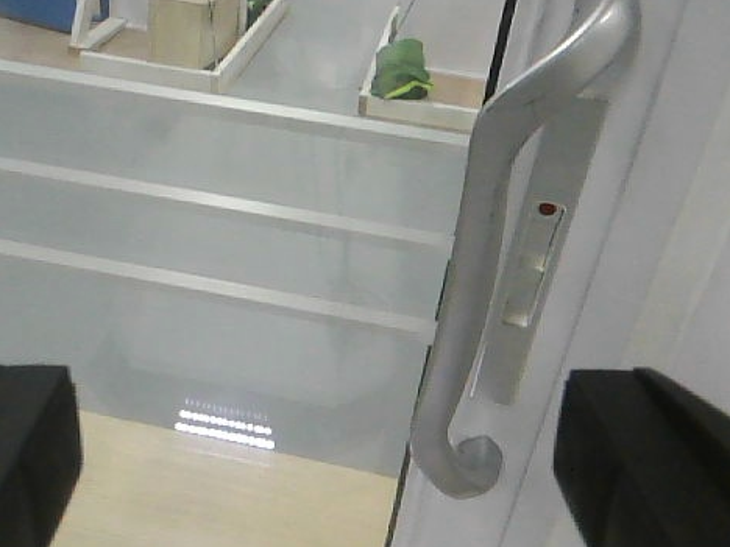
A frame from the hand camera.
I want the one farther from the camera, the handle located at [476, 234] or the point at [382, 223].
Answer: the point at [382, 223]
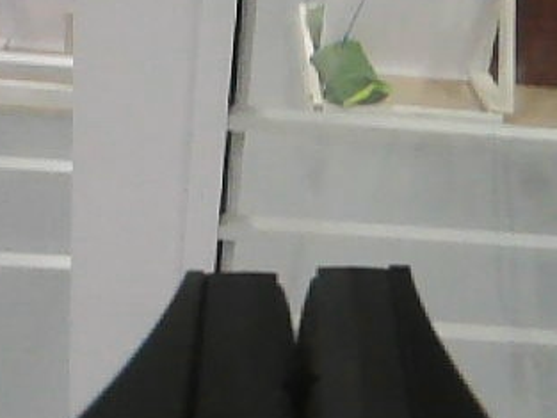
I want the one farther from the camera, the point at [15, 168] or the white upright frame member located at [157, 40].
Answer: the point at [15, 168]
